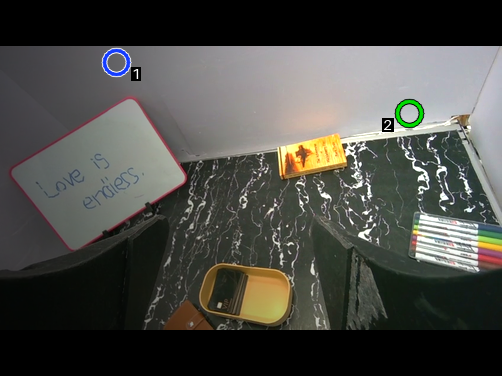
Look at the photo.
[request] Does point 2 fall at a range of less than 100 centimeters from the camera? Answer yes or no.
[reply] Yes.
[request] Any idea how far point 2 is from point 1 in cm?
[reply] 77.2 centimeters.
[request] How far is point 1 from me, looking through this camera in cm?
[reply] 66.1 centimeters.
